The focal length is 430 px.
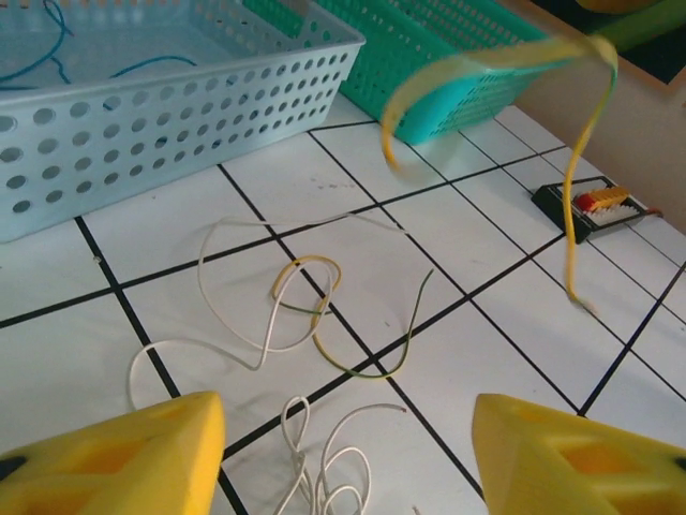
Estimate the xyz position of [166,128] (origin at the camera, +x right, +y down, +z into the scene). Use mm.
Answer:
(-96, -73, 233)

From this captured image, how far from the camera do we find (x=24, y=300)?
194 millimetres

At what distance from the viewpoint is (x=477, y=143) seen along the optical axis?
1.591 ft

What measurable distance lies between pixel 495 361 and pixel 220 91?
0.236m

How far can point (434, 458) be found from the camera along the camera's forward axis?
0.212m

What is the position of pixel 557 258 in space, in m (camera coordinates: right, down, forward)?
(0.195, -0.002, 0.379)

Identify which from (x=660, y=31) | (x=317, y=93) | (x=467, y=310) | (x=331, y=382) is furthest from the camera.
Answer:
(x=660, y=31)

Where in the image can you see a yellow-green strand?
[351,371]

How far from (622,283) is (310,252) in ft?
0.992

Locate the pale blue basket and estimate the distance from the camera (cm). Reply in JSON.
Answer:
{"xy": [162, 141], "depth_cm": 24.3}

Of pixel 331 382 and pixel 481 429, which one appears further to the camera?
pixel 331 382

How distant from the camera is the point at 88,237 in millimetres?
228

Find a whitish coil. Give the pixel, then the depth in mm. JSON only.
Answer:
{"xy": [323, 472], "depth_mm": 188}

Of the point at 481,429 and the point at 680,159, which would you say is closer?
the point at 481,429

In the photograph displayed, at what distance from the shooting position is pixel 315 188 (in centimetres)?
32.4

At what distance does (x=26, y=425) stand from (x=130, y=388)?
0.123 ft

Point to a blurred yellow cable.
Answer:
(576, 159)

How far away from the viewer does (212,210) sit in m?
0.272

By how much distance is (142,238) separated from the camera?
239 millimetres

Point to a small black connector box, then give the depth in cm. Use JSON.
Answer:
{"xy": [595, 209], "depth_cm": 43.4}

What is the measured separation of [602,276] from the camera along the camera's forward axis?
15.16 inches

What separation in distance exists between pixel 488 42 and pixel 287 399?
1.684ft
